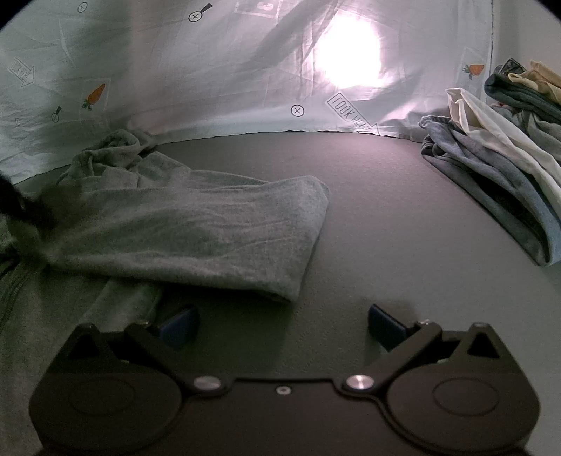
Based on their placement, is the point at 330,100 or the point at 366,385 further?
the point at 330,100

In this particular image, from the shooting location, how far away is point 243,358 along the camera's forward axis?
127mm

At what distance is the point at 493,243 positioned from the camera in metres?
0.20

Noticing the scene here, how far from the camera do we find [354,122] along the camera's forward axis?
0.50 m

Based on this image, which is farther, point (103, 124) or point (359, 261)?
point (103, 124)

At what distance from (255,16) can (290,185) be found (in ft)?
1.26

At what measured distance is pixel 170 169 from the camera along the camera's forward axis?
27.0 cm

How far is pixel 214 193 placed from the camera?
0.21m

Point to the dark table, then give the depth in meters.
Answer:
(385, 218), 0.234 meters

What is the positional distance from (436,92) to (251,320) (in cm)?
56.9

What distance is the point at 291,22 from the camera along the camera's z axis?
0.35 metres

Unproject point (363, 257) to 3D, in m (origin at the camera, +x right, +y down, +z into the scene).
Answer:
(0.058, 0.012, 0.190)

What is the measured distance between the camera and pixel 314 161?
349 mm

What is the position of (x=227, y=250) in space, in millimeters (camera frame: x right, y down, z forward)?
(-35, 6, 153)

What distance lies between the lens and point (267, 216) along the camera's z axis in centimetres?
18.1

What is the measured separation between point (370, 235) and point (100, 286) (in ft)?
0.69

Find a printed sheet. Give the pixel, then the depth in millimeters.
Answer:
[175, 70], 387 millimeters

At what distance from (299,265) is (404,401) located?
11.5 centimetres

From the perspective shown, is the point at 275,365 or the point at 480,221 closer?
the point at 275,365
